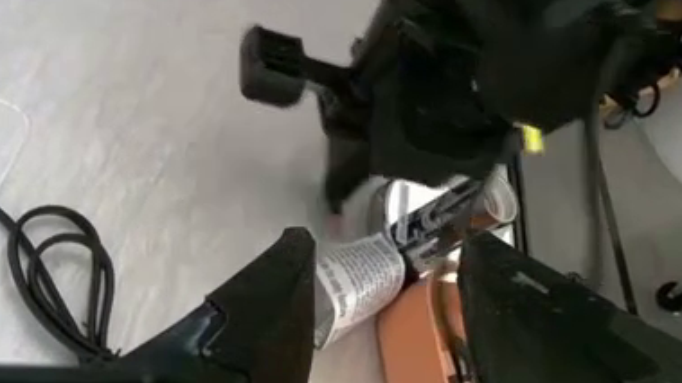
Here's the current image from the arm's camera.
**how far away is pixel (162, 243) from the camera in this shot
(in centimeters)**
About 31.1 centimeters.

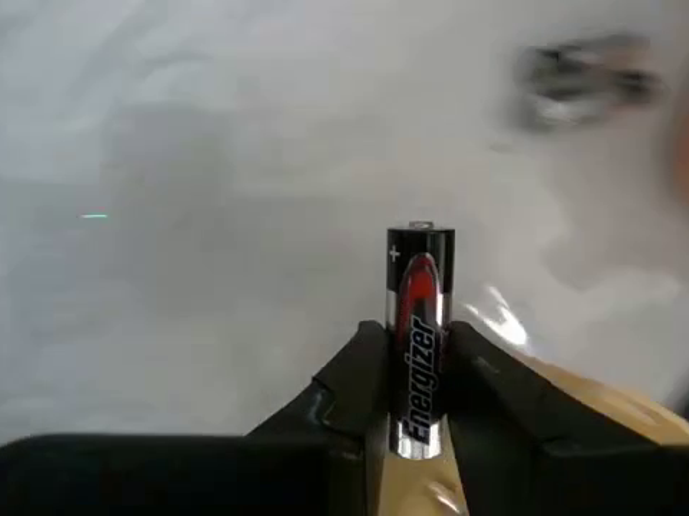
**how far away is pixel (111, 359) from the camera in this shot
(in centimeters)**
About 13.6 centimeters.

